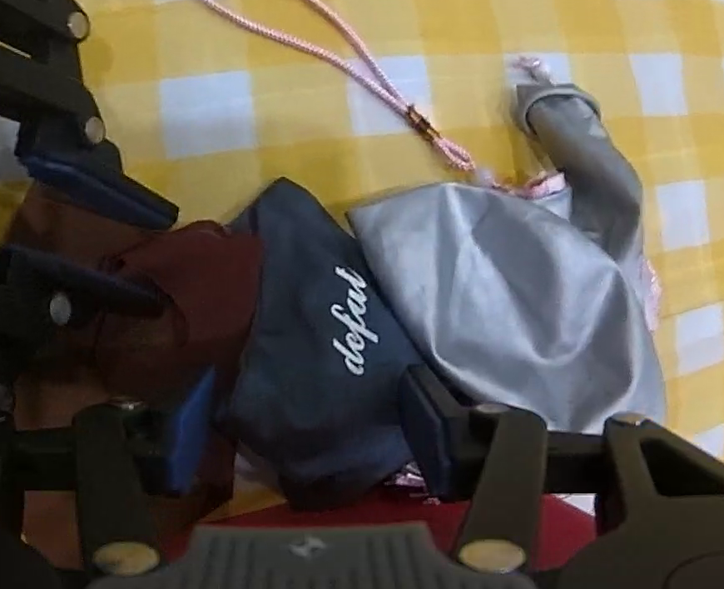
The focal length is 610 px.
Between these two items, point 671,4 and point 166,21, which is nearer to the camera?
point 166,21

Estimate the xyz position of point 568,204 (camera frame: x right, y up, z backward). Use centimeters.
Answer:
(6.7, 2.8, -19.1)

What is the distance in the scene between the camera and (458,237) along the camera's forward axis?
0.604 ft

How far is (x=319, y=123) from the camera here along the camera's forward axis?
0.202m

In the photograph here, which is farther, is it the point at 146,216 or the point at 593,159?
the point at 593,159

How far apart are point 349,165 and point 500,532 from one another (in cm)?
15.7

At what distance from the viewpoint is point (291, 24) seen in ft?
0.653

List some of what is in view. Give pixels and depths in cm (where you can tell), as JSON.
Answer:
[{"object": "silver-grey bag", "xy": [529, 301], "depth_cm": 18.4}, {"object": "maroon cloth", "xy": [187, 301], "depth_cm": 17.6}, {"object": "pink cord", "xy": [320, 36]}, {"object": "navy pouch", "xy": [320, 336], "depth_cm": 16.7}]

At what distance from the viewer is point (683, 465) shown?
0.255 feet

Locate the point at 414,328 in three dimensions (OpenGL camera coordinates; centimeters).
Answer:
(1.5, -1.0, -17.6)

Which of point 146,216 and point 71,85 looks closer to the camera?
point 71,85

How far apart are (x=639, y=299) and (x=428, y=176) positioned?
0.083 meters

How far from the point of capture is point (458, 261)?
0.599 feet

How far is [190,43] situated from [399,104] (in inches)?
2.93

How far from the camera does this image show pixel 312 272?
0.178 meters

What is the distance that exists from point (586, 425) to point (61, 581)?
0.512ft

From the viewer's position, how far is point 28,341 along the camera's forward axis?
12.4cm

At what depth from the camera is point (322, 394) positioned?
160 millimetres
